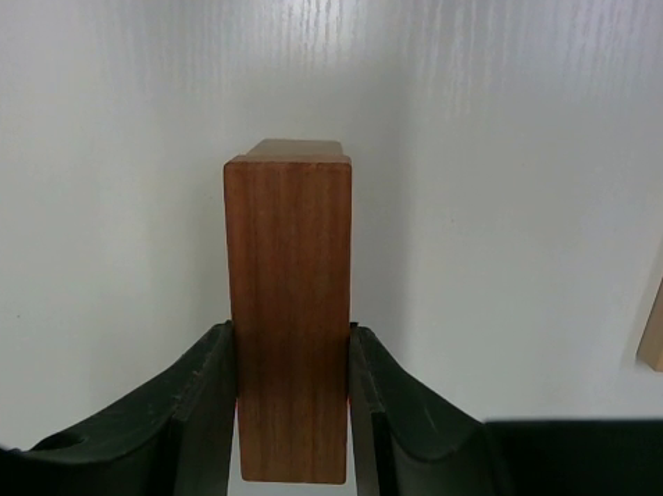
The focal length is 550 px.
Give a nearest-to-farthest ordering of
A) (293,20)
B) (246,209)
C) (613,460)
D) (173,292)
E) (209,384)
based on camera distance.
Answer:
(613,460) < (209,384) < (246,209) < (293,20) < (173,292)

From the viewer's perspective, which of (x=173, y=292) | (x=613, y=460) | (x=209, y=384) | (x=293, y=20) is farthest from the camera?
(x=173, y=292)

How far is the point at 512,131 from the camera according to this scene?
0.679 feet

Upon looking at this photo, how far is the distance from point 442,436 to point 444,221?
0.494ft

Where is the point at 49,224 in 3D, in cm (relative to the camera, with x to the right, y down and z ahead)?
(-11.2, -0.9, 21.3)

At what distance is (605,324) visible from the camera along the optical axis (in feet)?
0.75

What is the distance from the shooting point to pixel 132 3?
0.19 meters

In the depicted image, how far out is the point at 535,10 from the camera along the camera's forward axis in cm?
19.5

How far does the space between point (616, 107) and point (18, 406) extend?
0.28 meters

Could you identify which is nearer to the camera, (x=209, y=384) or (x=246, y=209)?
(x=209, y=384)

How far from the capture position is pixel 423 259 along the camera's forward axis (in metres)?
0.22

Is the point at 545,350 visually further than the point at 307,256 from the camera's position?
Yes

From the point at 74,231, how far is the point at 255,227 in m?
0.12

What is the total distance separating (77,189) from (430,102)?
0.14 m

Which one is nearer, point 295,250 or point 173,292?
point 295,250

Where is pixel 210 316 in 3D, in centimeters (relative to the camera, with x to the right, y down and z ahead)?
(-5.1, 2.9, 22.6)

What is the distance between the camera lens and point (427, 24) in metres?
0.20

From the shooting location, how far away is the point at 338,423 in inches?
5.62

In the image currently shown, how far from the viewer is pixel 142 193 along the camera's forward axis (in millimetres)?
211

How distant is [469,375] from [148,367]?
140 mm

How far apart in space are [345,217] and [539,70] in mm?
119

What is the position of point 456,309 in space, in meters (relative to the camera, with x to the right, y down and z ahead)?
(0.052, 0.026, 0.227)

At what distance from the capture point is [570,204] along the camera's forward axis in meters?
0.21
